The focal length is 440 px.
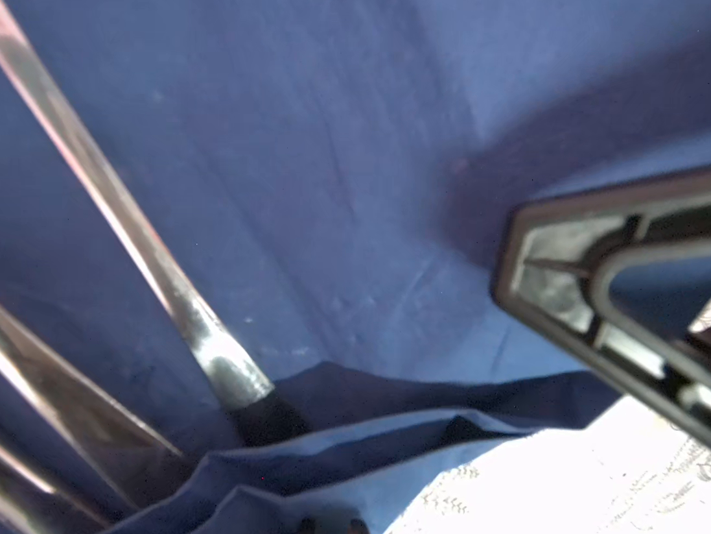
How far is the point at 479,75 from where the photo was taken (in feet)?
0.27

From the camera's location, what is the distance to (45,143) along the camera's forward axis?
0.206 feet

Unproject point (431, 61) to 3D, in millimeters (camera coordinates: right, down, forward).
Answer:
(13, -33, 79)

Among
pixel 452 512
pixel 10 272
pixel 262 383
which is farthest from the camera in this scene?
pixel 452 512

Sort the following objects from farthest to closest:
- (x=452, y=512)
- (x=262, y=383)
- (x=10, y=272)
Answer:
(x=452, y=512), (x=262, y=383), (x=10, y=272)

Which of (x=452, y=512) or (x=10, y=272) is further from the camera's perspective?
(x=452, y=512)

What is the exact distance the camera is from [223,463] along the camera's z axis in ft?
0.27

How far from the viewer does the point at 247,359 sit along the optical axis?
0.277 ft

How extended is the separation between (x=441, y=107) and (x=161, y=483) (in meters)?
0.09

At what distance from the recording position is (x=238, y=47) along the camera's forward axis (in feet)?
0.23

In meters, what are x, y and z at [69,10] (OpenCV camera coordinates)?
(-0.041, -0.034, 0.062)

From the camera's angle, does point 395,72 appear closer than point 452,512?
Yes

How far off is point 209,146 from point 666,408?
8.1cm

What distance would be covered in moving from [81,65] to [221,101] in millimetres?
20

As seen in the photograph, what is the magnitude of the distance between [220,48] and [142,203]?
0.086ft

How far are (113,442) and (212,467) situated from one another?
0.02 metres

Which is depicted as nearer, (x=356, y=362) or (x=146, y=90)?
(x=146, y=90)

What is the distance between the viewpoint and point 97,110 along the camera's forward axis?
65 millimetres

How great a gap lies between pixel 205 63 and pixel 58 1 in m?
0.02

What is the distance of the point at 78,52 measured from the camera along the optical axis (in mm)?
63

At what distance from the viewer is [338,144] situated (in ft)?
0.26

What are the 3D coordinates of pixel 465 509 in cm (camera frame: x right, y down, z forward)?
(3.2, 6.8, 12.7)

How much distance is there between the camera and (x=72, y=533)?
0.08 m
